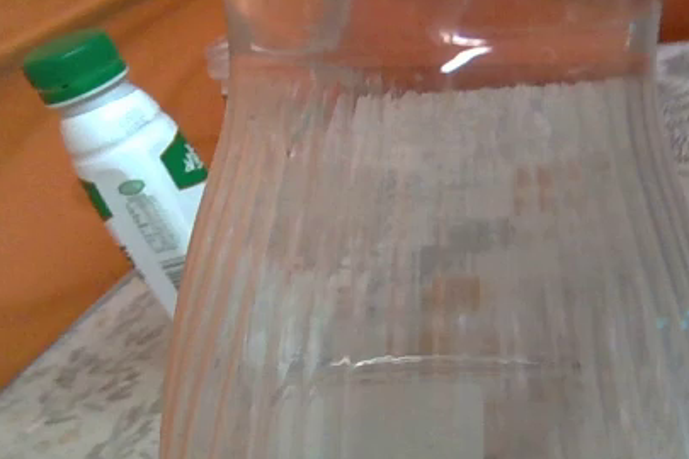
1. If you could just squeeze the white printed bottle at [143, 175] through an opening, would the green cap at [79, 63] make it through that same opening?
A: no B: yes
B
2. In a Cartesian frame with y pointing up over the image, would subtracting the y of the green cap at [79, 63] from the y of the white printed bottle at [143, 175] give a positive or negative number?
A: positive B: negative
B
